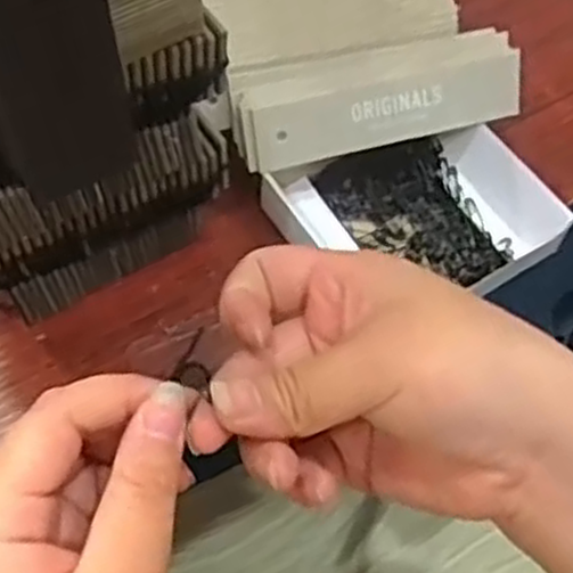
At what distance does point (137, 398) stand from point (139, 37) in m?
0.11

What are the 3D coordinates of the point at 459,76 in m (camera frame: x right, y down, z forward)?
(0.078, -0.095, 0.402)

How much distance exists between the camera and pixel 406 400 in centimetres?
26.3

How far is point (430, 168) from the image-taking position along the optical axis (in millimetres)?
436

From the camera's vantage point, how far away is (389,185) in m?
0.43

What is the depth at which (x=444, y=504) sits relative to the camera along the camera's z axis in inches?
11.46

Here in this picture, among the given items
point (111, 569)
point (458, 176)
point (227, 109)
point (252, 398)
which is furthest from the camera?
point (458, 176)

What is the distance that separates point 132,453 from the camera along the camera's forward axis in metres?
0.26

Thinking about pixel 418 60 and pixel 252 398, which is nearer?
pixel 252 398

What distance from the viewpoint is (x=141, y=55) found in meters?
0.28

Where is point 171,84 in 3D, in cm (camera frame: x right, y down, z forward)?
(-3.9, -6.9, 29.9)

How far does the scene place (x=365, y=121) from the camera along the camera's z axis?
1.317 ft

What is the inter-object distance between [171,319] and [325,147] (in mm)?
103

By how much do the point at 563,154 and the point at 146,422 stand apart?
288mm

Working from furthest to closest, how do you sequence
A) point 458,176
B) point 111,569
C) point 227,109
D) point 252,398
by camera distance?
point 458,176
point 227,109
point 252,398
point 111,569

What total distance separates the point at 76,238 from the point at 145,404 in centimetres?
11.6

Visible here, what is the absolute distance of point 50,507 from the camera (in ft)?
0.82

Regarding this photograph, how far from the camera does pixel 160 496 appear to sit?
0.822 feet

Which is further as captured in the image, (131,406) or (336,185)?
(336,185)

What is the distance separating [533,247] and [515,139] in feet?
0.25

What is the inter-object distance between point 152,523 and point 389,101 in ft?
0.76

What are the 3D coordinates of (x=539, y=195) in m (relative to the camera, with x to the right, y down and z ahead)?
(0.114, -0.042, 0.408)
